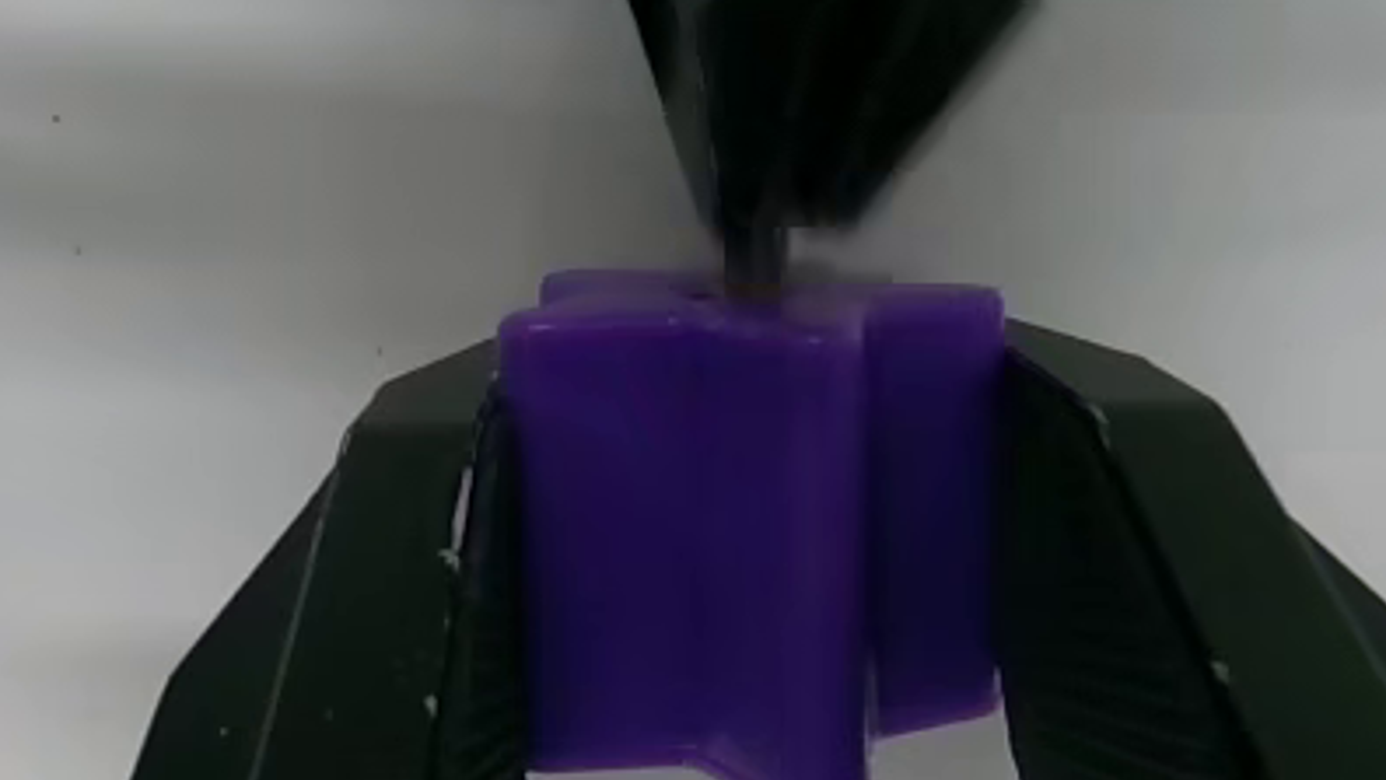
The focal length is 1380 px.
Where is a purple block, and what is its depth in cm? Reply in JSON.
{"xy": [750, 533], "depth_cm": 7.8}
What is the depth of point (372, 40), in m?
0.101
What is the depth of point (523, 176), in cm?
10.3
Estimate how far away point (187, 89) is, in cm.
10.0
